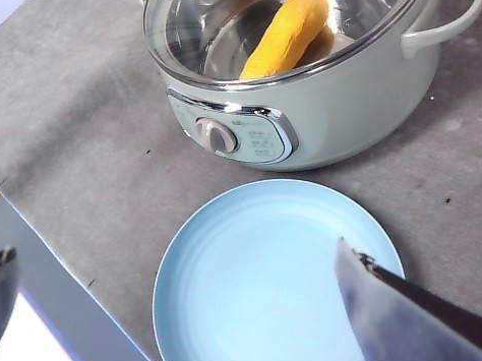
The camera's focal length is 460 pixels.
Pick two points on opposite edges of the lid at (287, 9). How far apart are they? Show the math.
True span ≈ 22.6 cm
Edge pixels: (144, 9), (405, 9)
Span in the image = 405 − 144 = 261 px
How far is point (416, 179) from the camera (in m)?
0.388
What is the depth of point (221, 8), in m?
0.492
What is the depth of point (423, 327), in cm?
9.2
